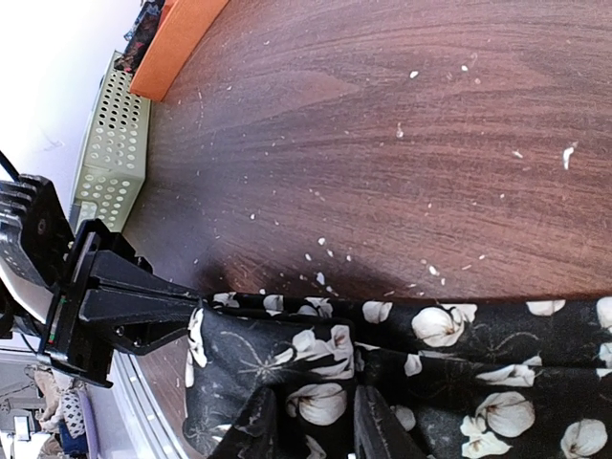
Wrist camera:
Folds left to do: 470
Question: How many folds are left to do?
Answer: There are 470 folds left to do.

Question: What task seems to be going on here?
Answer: The robot seems to be folding or arranging a piece of fabric on the table.

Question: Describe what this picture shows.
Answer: Black robot grippers are at a dark brown wooden table with black floral fabric on it, white specks scattered about, and a pale green perforated basket and an orange object near the edge.

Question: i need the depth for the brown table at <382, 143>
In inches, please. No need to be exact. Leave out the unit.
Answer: 5

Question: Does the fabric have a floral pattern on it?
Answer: Yes, it does.

